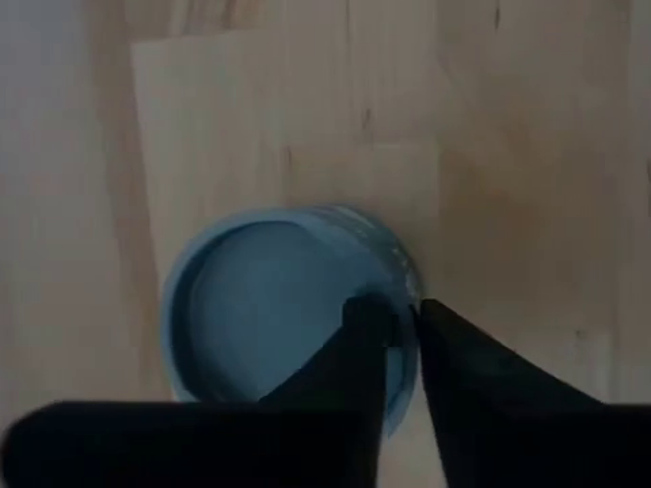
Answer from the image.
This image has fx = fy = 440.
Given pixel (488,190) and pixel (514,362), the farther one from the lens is pixel (488,190).
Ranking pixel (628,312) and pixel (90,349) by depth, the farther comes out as pixel (90,349).
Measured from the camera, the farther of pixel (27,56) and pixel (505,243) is pixel (27,56).
